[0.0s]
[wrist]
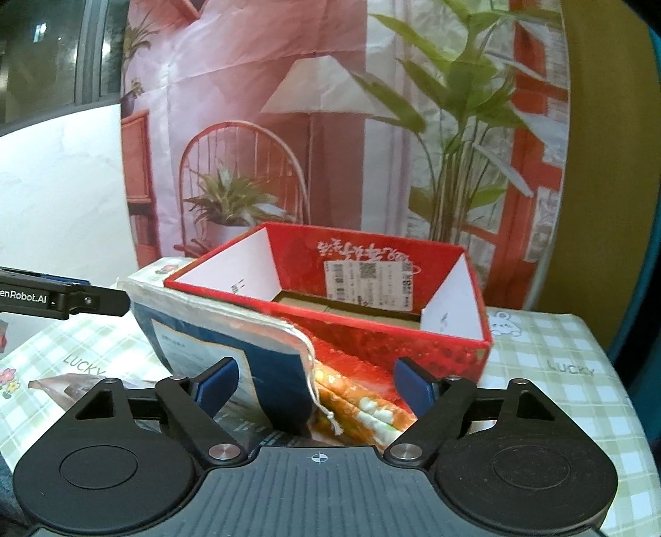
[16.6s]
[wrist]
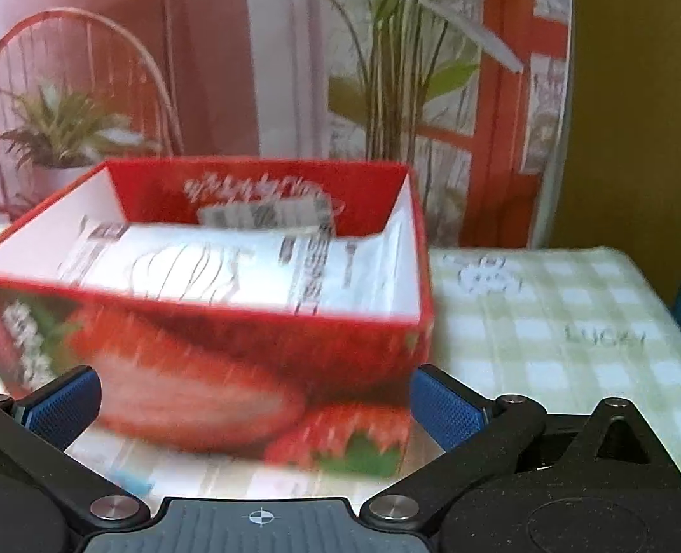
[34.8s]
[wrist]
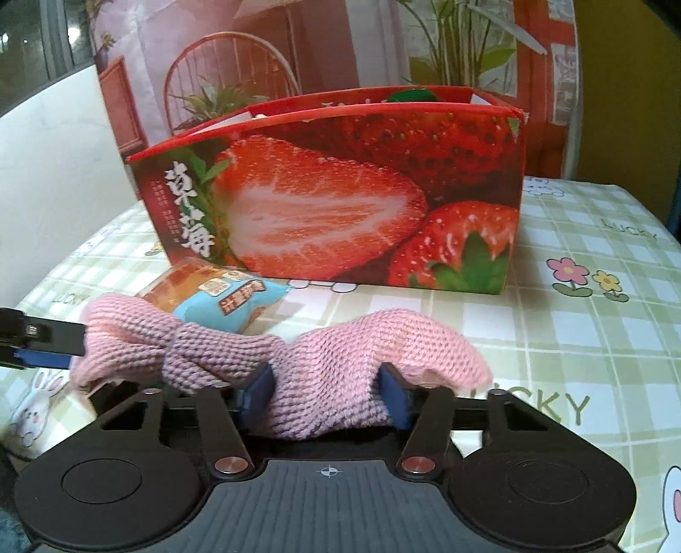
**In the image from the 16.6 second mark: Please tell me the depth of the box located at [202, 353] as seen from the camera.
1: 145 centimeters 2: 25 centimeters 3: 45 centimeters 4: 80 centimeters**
2

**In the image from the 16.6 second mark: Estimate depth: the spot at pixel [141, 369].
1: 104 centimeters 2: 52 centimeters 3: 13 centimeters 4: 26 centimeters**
4

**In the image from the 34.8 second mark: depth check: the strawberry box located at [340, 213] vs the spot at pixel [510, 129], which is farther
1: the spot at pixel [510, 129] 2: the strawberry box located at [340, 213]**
2

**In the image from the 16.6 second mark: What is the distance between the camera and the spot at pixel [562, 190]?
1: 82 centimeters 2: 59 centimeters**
2

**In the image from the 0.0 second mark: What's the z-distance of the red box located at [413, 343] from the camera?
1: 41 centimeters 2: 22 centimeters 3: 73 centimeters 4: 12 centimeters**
2

